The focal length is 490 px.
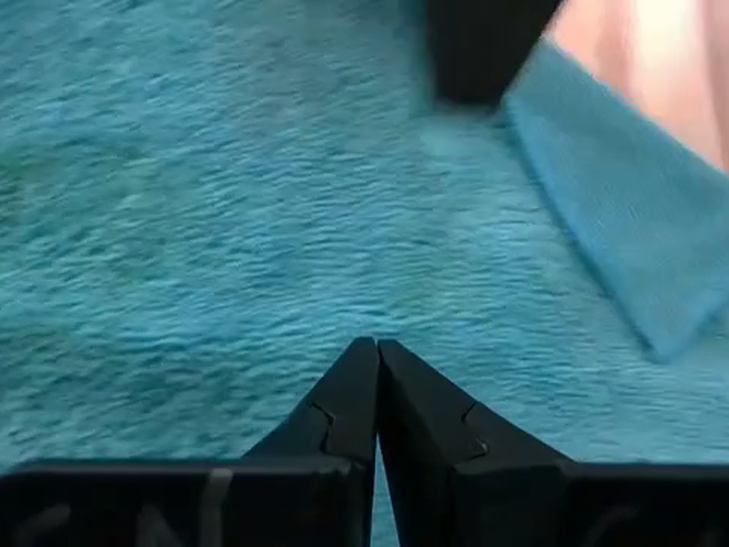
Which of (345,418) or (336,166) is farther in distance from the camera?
(336,166)

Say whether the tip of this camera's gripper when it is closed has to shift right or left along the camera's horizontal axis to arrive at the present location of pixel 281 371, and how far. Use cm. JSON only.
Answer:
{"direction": "left", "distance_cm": 2.3}

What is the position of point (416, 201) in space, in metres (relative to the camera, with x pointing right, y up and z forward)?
(0.015, 0.021, 0.144)

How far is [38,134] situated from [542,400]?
143mm

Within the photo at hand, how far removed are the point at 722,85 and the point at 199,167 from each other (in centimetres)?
21.6

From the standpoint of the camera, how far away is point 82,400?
9.5 cm

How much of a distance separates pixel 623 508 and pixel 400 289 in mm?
98

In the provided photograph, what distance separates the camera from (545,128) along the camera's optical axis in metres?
0.171

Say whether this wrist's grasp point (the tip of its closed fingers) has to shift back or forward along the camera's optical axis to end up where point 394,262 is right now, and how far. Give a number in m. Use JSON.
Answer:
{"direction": "forward", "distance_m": 0.025}

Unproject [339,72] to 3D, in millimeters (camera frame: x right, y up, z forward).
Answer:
(-8, 59, 145)

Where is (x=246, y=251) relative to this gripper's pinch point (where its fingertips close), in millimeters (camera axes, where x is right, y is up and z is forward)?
(-32, 25, 6)

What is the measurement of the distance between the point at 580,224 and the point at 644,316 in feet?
0.117

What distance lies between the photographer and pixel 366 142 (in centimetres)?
14.2

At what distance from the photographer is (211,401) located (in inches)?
4.06

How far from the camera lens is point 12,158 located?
0.103 metres

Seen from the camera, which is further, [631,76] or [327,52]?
[631,76]

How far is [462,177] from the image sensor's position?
152 mm

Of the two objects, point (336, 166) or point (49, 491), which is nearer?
point (49, 491)

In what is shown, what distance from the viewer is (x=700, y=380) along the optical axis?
161mm

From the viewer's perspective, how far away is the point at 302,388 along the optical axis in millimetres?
112

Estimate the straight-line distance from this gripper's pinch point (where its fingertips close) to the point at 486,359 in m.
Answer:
0.039

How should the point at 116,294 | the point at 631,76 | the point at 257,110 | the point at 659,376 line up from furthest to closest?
1. the point at 631,76
2. the point at 659,376
3. the point at 257,110
4. the point at 116,294

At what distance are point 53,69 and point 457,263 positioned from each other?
0.374ft

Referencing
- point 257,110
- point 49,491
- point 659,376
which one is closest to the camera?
point 49,491

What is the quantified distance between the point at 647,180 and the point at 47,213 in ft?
0.616

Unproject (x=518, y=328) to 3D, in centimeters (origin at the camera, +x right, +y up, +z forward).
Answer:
(4.4, -1.6, 14.3)

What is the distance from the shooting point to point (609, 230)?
0.551 feet
